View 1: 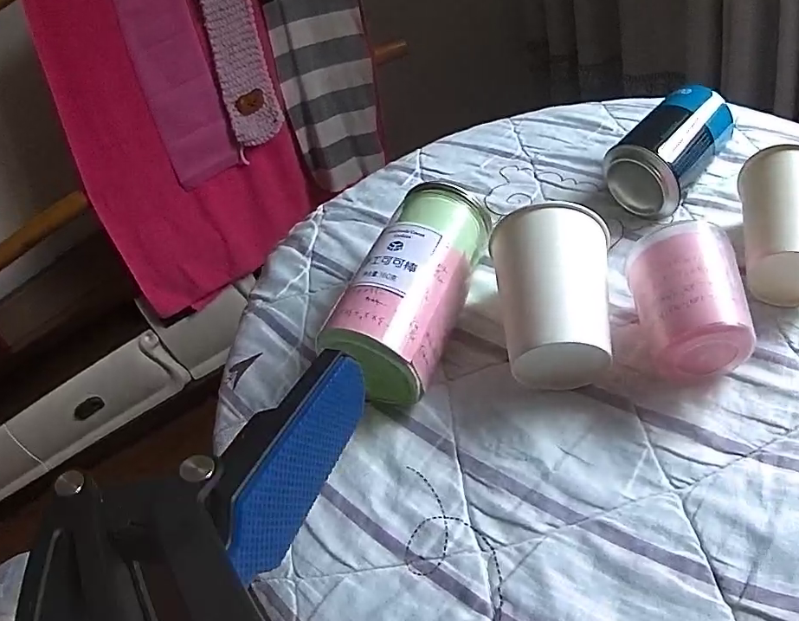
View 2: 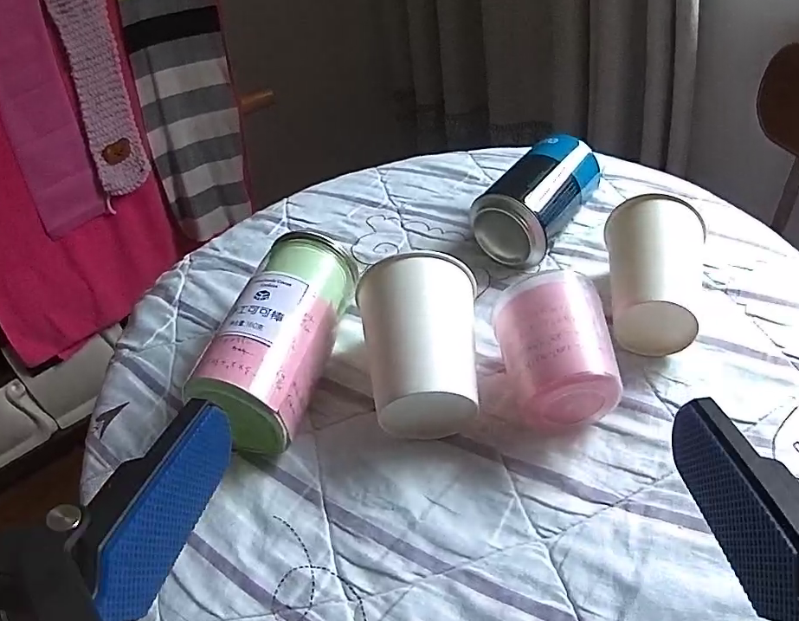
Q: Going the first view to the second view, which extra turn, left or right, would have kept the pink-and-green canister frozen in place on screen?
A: left
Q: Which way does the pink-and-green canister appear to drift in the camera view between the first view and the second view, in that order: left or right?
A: left
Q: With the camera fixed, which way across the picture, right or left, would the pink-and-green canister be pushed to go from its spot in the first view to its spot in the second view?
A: left
